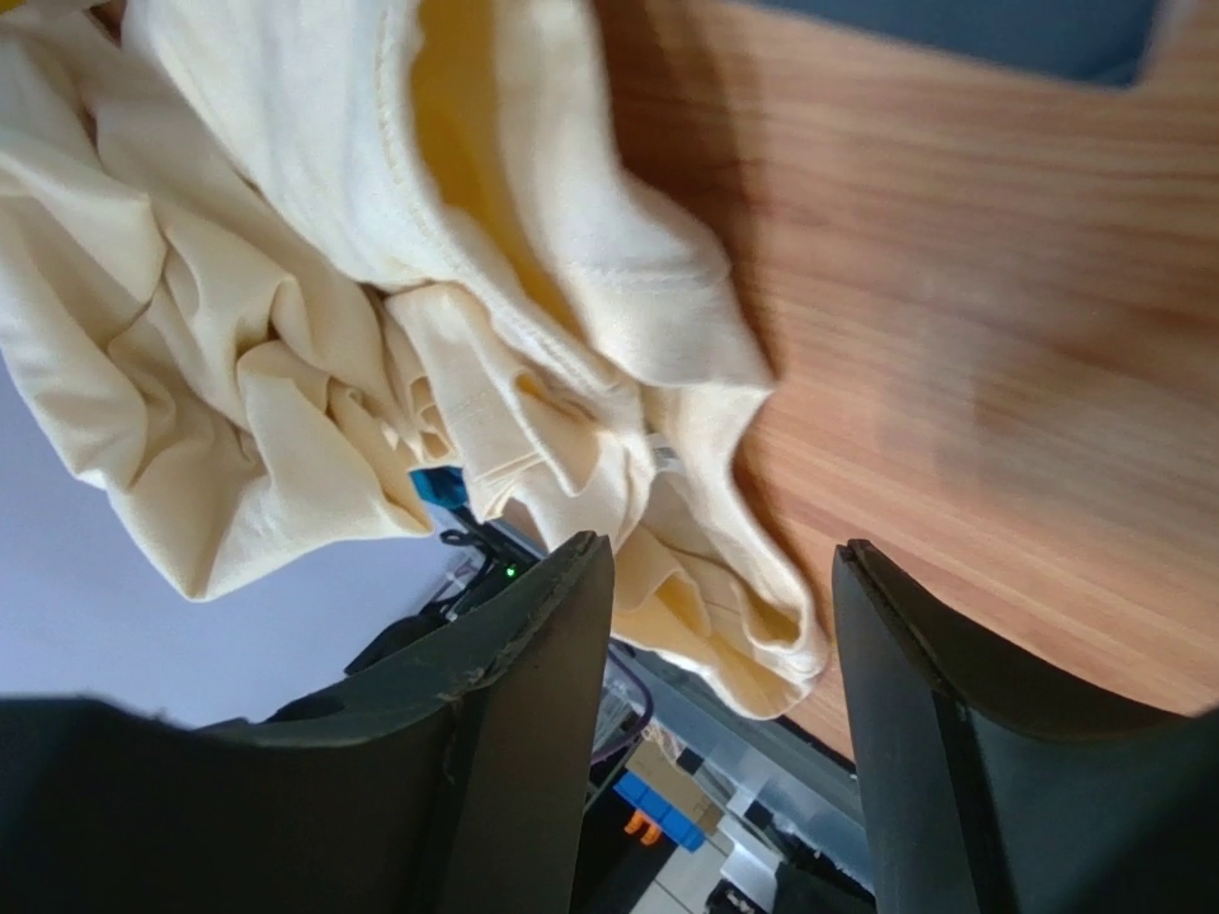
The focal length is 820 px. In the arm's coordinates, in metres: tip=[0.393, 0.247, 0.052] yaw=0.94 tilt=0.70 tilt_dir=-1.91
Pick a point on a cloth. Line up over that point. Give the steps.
Cloth: pixel (230, 251)
Where the gripper would land: (828, 418)
Error right in the picture ≈ -0.190 m
Error up in the picture ≈ -0.045 m (measured parallel to the ground, though from here the point appears above the landing spot)
Picture right, in the arm's axes = (cos(yaw), sin(yaw)) = (cos(0.94), sin(0.94)) = (0.590, 0.808)
Picture up, in the arm's axes = (-sin(yaw), cos(yaw)) = (-0.808, 0.590)
Move = error right × picture right + error up × picture up = -0.190 × (0.590, 0.808) + (-0.045) × (-0.808, 0.590) = (-0.076, -0.180) m
Goal = tip + move = (0.393, 0.247) + (-0.076, -0.180) = (0.317, 0.067) m
Length of the move = √((-0.076)² + (-0.180)²) = 0.195 m
Lined up already (within 0.02 m)? 0.195 ≥ 0.02, so no
